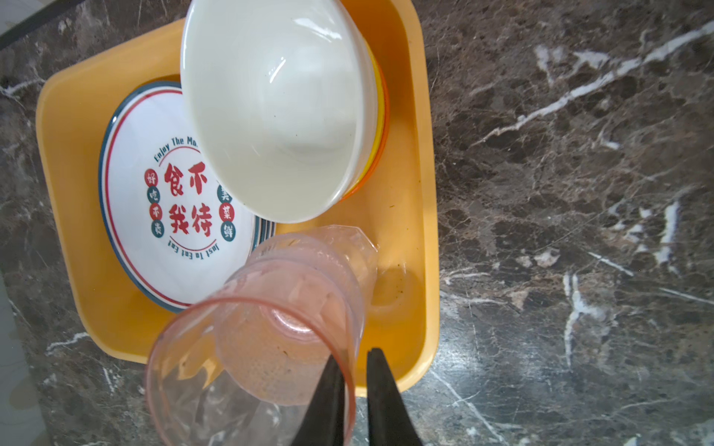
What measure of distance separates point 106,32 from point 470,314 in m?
0.481

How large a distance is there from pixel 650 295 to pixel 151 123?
43.1cm

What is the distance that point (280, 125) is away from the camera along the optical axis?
17.8cm

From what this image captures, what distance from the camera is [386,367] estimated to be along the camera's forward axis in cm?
8.2

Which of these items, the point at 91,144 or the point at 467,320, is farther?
the point at 91,144

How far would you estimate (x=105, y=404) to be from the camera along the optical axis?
15.52 inches

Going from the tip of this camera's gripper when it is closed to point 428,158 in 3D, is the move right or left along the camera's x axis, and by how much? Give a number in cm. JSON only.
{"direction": "right", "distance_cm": 4.0}

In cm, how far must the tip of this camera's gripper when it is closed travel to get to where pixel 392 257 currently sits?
13.2

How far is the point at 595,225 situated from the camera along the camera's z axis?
17.9 cm

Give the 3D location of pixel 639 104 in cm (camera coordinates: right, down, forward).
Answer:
(18.4, -7.1, 16.3)

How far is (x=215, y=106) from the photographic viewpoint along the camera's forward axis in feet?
0.499

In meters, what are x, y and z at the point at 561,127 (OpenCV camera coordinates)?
(0.145, -0.062, 0.177)

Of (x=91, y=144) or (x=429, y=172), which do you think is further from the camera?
(x=91, y=144)

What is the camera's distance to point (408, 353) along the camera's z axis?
0.555 ft

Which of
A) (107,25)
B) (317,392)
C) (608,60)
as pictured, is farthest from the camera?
(107,25)

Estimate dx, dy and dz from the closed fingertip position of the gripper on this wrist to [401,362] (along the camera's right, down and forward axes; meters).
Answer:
(0.031, 0.039, 0.074)

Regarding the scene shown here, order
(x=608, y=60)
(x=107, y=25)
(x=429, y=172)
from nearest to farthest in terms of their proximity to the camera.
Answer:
(x=429, y=172)
(x=608, y=60)
(x=107, y=25)

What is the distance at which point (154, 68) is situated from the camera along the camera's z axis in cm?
20.7

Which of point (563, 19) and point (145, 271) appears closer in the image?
point (563, 19)

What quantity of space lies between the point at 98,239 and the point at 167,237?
7.5cm

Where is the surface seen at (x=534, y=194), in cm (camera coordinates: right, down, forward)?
(13.3, -1.8, 18.7)

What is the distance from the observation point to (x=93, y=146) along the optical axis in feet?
0.851

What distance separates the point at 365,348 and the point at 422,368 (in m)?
0.057

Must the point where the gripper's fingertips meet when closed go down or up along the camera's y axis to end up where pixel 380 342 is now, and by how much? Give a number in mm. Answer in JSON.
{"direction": "down", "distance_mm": 41}

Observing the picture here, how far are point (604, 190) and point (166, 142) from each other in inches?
14.62

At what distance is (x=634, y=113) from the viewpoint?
0.540 ft

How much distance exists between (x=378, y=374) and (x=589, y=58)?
0.747 feet
